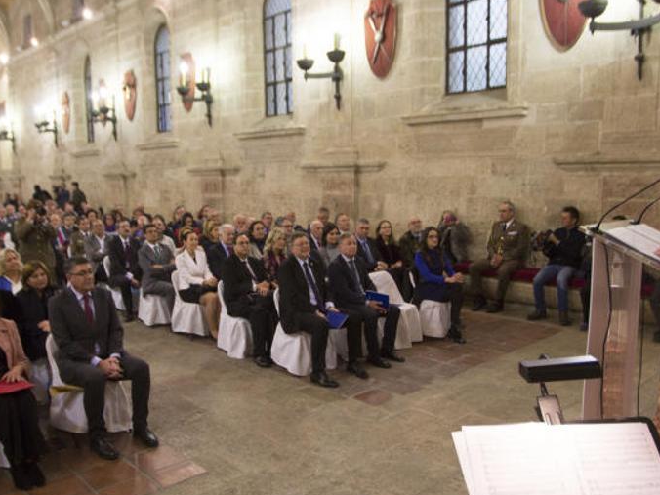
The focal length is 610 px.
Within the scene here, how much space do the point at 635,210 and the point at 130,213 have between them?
11759 millimetres

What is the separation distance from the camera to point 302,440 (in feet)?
14.2

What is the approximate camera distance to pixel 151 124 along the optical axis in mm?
14435

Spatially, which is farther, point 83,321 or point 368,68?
point 368,68

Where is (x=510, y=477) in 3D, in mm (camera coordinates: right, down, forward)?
(524, 680, 1869)

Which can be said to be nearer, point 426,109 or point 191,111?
point 426,109

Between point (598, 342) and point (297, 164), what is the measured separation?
8421mm

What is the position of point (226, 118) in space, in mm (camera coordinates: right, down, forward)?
(-2123, -2628, 12321)

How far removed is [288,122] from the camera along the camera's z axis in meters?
11.1

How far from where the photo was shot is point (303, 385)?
543 centimetres

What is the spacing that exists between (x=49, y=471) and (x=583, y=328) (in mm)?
5571

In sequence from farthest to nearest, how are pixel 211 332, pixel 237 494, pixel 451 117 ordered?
pixel 451 117 > pixel 211 332 > pixel 237 494

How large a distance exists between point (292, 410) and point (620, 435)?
3157 millimetres

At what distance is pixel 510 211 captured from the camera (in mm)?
8036

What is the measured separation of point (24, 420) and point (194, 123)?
396 inches

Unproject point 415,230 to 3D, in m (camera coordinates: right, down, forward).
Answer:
(1.08, -0.22, 8.08)

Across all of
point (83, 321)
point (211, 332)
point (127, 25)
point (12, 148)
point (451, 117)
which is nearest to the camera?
point (83, 321)

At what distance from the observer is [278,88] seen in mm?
11560

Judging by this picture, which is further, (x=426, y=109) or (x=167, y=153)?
(x=167, y=153)

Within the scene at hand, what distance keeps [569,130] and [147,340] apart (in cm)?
566

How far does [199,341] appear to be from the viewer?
22.5 ft

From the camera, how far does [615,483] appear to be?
75.7 inches

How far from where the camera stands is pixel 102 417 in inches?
163
